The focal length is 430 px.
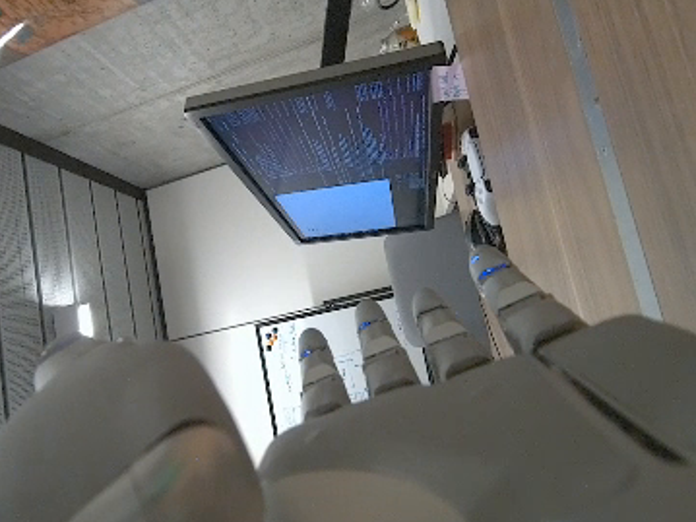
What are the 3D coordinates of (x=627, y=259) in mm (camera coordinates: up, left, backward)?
(0, -154, -263)

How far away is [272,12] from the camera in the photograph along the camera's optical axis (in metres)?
1.511

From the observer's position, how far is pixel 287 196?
35.30 inches

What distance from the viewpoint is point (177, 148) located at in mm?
2134

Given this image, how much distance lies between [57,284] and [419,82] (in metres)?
1.701

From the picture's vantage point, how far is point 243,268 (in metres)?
2.335

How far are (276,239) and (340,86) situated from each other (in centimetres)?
178.1

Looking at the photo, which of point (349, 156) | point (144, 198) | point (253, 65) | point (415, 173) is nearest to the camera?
point (349, 156)

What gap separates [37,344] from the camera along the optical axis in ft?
4.890

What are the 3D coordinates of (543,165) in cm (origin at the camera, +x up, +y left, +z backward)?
(6.6, -14.7, -35.5)

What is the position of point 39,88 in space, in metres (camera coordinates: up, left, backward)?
(0.591, 1.148, -1.485)

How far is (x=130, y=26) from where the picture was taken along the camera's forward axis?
137.6 centimetres

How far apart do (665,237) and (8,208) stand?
76.61 inches

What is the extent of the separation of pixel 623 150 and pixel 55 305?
1.922 metres

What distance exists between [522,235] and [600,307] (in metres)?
0.149

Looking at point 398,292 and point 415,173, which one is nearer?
point 415,173

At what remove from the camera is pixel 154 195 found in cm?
245.1

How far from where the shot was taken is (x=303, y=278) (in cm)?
228.7

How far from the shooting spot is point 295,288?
2.284 metres

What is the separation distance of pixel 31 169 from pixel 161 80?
660 millimetres

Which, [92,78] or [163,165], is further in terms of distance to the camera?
[163,165]

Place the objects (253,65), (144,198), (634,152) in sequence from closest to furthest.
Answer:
(634,152), (253,65), (144,198)
